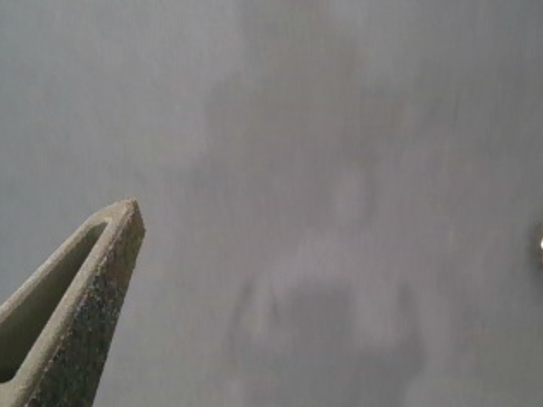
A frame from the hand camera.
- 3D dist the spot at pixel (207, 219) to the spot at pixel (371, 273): 12.2 cm
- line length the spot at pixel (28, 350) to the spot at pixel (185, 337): 31.4 cm
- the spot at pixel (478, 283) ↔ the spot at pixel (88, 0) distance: 34.8 cm
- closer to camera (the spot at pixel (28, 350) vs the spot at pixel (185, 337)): the spot at pixel (28, 350)
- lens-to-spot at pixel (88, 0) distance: 42.8 cm
